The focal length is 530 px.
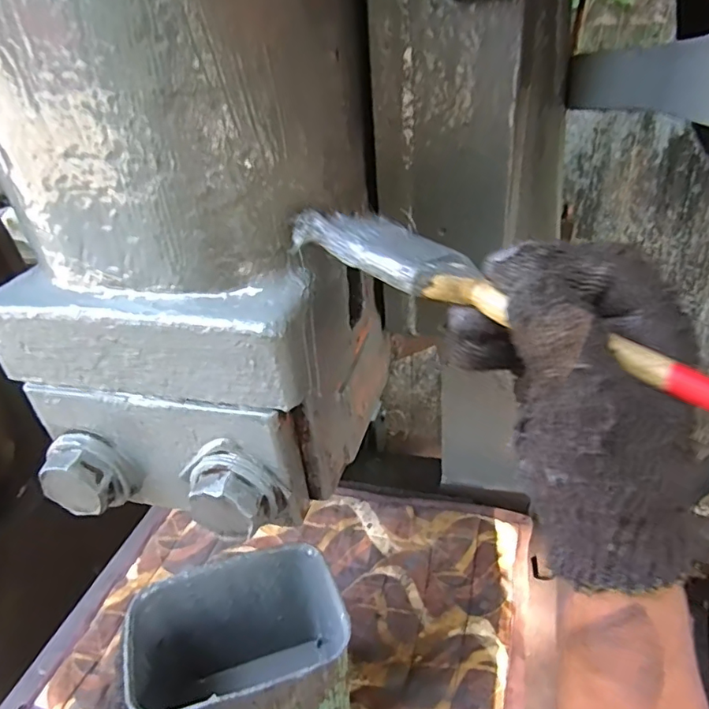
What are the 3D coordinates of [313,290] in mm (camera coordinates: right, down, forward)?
(-21, -32, 282)

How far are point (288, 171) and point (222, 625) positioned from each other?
399 millimetres

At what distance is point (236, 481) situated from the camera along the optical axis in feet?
0.944

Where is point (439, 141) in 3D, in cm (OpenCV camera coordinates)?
(5.3, -12.9, 33.6)

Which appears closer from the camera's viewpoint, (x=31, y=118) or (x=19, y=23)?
(x=19, y=23)

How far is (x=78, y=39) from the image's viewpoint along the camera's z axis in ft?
0.730

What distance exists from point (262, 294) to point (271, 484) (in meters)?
0.105

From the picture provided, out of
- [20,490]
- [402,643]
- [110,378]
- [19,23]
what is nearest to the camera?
[19,23]

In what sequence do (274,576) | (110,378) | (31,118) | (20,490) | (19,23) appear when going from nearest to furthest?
1. (19,23)
2. (31,118)
3. (110,378)
4. (274,576)
5. (20,490)

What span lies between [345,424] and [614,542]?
184 millimetres

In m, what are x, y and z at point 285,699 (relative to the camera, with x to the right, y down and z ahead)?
(-0.051, 0.254, 0.371)

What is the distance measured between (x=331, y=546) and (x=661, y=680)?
470mm

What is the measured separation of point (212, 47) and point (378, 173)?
0.487 feet

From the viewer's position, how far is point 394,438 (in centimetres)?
185.4

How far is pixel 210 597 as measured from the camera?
17.69 inches

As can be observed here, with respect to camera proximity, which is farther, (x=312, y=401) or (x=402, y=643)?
(x=402, y=643)

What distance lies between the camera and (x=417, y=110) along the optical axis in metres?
0.330

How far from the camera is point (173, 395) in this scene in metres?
0.291

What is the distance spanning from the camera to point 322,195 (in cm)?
28.6

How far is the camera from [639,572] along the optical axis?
19.4 centimetres

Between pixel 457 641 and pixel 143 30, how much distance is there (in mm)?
542

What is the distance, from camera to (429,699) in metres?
0.467

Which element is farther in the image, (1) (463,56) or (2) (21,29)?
(1) (463,56)
